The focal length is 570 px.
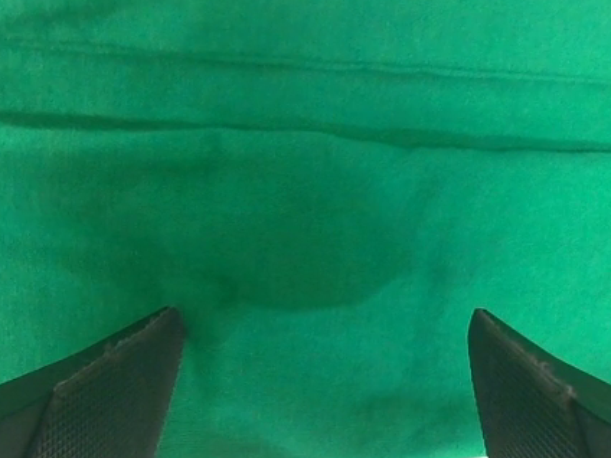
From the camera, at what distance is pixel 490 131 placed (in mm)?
159

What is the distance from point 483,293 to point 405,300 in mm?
26

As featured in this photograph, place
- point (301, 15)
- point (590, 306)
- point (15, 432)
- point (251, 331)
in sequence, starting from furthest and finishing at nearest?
point (590, 306) → point (251, 331) → point (301, 15) → point (15, 432)

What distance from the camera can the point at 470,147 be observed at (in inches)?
6.25

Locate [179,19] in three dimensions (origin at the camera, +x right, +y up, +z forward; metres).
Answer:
(-0.028, 0.047, 0.131)

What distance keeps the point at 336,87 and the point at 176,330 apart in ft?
0.24

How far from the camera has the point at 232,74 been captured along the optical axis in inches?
5.43

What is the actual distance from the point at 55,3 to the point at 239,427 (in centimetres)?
11.7

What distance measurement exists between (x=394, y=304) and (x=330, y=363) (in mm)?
26

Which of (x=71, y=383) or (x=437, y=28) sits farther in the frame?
(x=437, y=28)

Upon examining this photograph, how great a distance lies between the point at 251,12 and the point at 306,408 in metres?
0.11

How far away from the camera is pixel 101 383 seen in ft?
0.34

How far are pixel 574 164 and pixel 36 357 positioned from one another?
160 mm

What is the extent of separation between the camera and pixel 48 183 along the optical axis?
0.445 feet

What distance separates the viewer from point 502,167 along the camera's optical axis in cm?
16.3

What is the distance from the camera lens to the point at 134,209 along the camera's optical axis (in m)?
0.14

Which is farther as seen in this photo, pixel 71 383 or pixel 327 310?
pixel 327 310

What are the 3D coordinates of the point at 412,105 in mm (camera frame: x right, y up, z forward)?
(29, 33, 152)

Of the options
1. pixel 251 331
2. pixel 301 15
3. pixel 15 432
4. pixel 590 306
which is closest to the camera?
pixel 15 432

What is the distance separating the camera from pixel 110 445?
10.6 centimetres

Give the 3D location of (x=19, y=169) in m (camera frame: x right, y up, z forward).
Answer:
(-0.065, 0.013, 0.133)

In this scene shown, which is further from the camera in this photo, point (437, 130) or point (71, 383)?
point (437, 130)

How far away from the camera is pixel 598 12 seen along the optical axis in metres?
0.15
